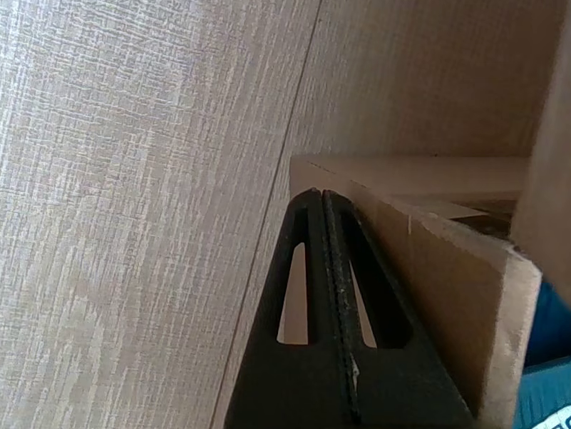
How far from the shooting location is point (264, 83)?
0.605ft

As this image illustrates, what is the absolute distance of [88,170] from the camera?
0.17m

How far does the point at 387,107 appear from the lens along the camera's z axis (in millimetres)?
205

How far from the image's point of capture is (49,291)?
174mm

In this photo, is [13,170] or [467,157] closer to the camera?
[13,170]

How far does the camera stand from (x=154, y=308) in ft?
0.62

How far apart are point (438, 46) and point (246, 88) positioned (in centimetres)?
9.0

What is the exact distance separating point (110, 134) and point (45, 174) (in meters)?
0.03

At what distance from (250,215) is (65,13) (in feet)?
0.32

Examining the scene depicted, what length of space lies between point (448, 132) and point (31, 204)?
7.05 inches

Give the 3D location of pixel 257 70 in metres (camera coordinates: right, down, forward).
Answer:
(-0.011, -0.056, 0.182)

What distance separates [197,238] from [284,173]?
4.6 centimetres

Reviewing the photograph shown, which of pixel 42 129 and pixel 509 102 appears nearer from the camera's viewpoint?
pixel 42 129

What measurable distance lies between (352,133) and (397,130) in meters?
0.02

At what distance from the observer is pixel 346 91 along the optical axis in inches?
7.76

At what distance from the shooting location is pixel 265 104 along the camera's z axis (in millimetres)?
186

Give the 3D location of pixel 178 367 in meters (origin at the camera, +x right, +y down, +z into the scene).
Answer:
(-0.046, 0.066, 0.199)

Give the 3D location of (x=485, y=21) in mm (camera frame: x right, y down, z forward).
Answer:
(91, -87, 211)

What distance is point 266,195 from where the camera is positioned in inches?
7.69

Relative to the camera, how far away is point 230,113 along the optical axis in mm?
182
